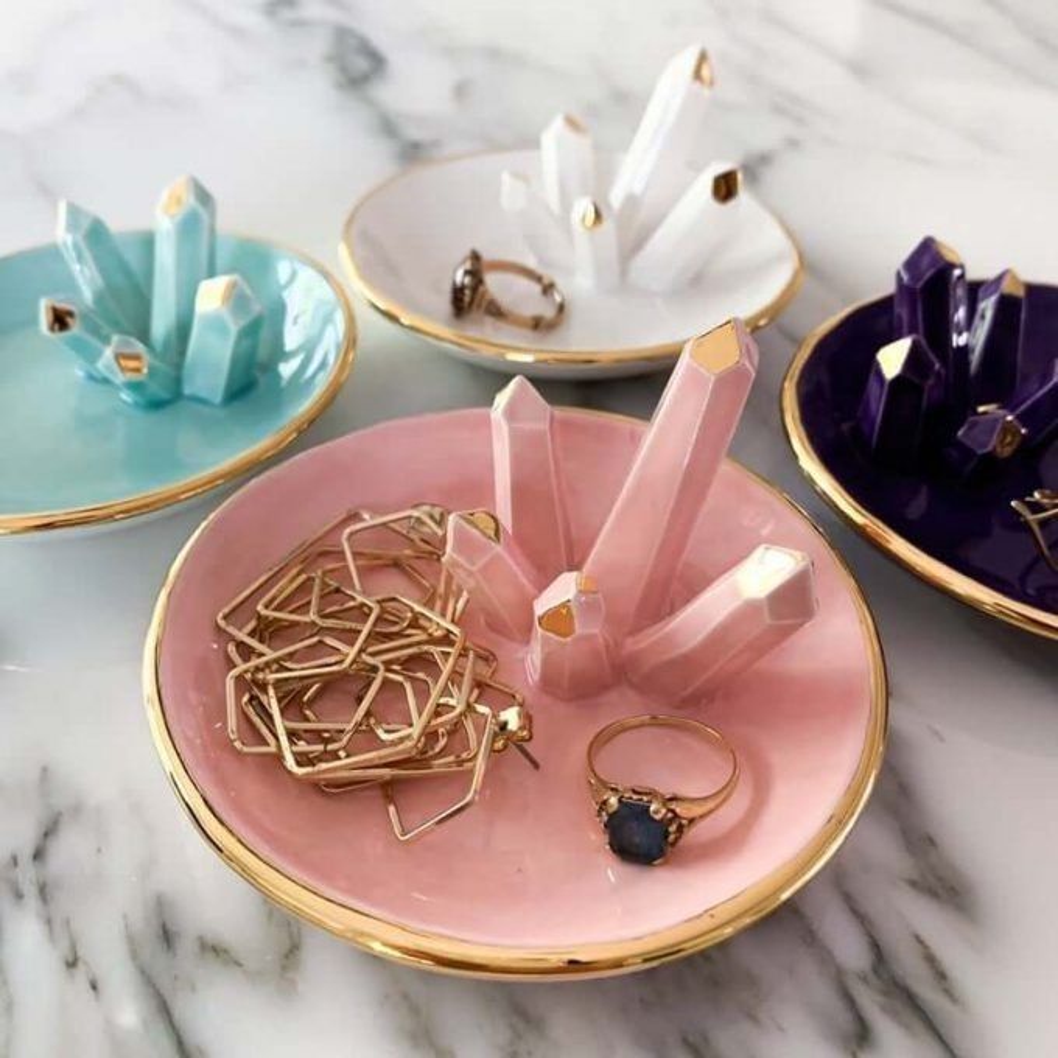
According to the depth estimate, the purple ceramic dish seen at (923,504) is 34.3 cm from the camera.
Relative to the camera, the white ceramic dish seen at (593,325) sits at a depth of 40.8 cm.
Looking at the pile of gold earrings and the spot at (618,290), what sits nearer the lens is the pile of gold earrings.
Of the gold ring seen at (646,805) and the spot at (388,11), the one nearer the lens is the gold ring seen at (646,805).
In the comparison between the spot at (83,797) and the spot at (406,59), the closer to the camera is the spot at (83,797).
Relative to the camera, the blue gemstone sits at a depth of 28.7 cm.
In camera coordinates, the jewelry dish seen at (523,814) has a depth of 30.1 cm.
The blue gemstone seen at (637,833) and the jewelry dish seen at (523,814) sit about 2.2 cm from each other.
